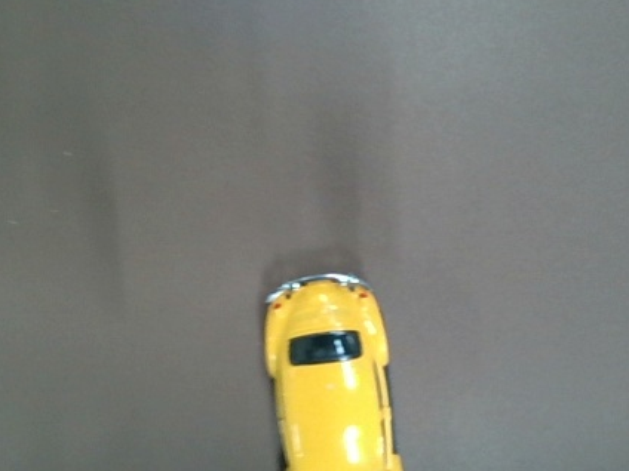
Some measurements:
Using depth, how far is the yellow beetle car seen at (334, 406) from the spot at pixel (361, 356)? 20 mm
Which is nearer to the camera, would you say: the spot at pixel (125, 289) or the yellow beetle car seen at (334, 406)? the yellow beetle car seen at (334, 406)
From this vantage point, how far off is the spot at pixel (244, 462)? 233 mm
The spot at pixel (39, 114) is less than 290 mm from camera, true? yep
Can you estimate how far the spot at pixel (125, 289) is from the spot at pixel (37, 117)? 73 mm
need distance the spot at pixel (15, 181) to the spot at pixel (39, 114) 27 mm
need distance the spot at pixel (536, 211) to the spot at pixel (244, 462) 157 mm
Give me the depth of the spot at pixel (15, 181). 226 mm
